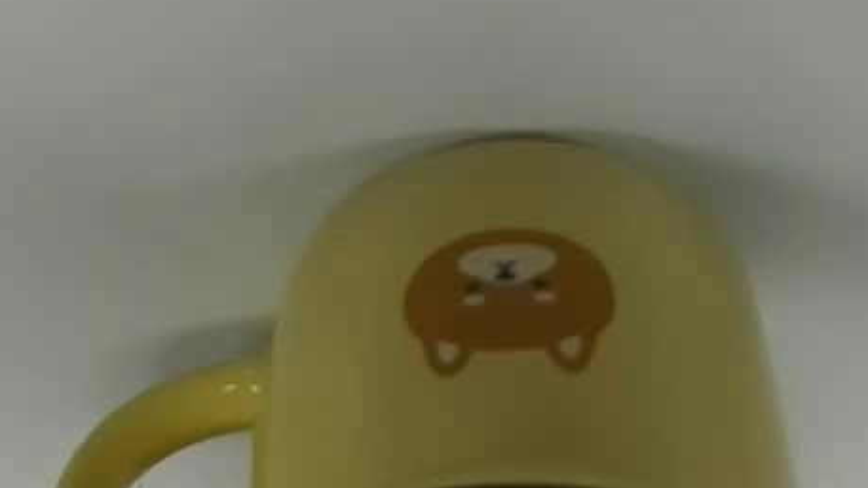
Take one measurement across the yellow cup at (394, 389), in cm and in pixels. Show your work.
Physical span ~ 12.1 cm
Endpoints: (84, 440), (759, 330)
Span in the image = sqrt((759 - 84)**2 + (440 - 330)**2) = 684 px
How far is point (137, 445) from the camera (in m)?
0.26
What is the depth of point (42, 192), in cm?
24.8
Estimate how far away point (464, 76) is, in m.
0.23
